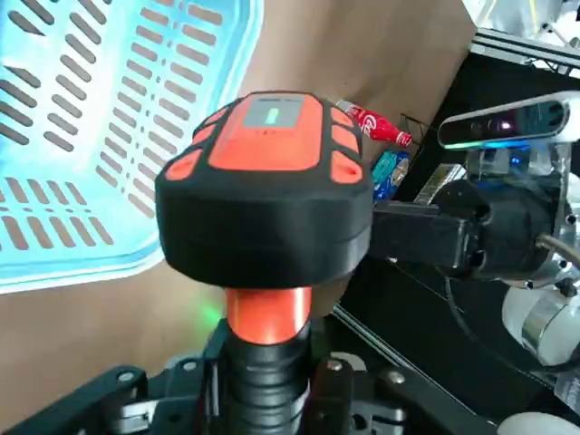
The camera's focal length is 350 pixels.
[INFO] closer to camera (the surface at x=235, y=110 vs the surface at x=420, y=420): the surface at x=420, y=420
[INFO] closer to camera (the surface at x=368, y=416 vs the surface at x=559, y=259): the surface at x=368, y=416
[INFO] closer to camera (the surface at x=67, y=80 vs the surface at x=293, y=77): the surface at x=67, y=80
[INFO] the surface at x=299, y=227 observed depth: 3.6in
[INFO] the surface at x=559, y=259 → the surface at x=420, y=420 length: 7.1in
